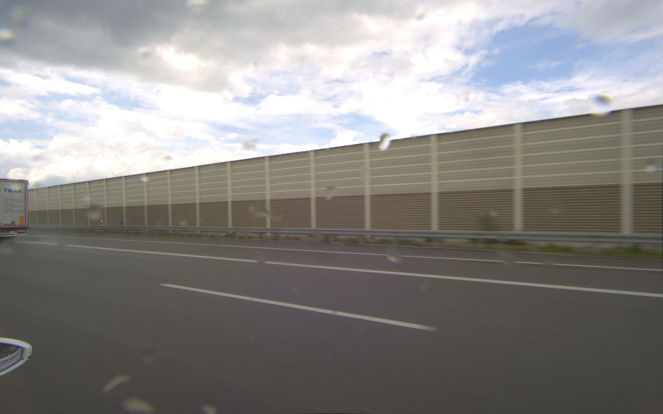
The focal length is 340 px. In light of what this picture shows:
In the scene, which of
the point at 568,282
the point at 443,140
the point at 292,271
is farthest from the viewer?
the point at 443,140

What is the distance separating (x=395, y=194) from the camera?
1951 centimetres

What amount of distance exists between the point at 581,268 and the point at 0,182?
2984cm

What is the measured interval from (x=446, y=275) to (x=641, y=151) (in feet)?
39.5

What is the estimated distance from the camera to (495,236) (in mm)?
14287

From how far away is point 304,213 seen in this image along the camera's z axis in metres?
22.9

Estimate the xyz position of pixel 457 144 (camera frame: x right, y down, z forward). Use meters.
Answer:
(6.58, -3.49, 17.83)

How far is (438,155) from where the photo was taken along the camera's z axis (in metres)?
18.4

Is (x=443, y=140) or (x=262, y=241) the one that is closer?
(x=443, y=140)

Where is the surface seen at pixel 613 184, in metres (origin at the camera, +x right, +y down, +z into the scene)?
(11.95, -1.17, 14.39)

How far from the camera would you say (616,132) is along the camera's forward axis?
47.3ft

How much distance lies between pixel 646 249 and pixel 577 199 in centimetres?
304

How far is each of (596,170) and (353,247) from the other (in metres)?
11.1

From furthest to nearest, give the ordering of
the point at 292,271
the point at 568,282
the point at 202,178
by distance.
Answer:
the point at 202,178, the point at 292,271, the point at 568,282

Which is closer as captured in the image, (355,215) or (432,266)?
(432,266)

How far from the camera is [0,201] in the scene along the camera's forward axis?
68.6 ft

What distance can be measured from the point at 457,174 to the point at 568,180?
4846mm

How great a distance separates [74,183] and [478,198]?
4648cm

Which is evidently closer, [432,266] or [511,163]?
[432,266]

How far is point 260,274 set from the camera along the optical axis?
8.89m

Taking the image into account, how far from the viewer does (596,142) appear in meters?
14.8

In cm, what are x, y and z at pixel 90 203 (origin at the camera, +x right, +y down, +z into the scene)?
(-2819, -117, 3960)

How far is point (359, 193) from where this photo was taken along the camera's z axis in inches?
822
